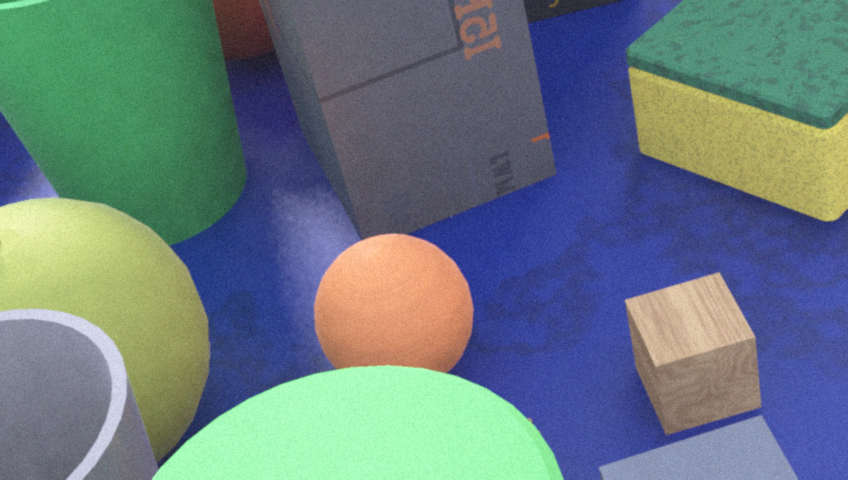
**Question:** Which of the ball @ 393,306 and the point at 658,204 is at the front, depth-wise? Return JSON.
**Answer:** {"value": "ball @ 393,306"}

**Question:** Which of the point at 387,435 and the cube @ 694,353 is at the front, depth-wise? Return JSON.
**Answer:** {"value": "point at 387,435"}

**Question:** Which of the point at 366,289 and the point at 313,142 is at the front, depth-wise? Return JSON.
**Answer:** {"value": "point at 366,289"}

